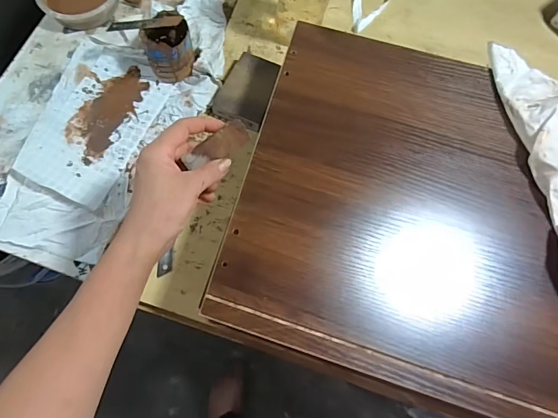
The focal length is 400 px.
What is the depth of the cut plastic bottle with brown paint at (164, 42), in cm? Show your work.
Endpoints: (159, 12), (178, 81)
Physical span ≈ 10.2 cm
Span in the image = √((178 − 159)² + (81 − 12)²) = 72 px
Distance = focal length × physical span ÷ span in the image = 400 × 10.2 ÷ 72 = 56.7 cm
